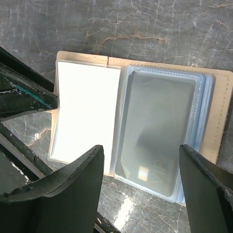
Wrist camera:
side offset from the fingertips to the cards near (157, 118) (centimeters)	1.2 to the right
side offset from the fingertips to the card holder near (223, 113) (centimeters)	5.5 to the right
the cards near (157, 118) depth along approach from the jaw tips (centimeters)	2.4
remaining stroke from the jaw tips to the card holder near (223, 113) (centimeters)	1.8
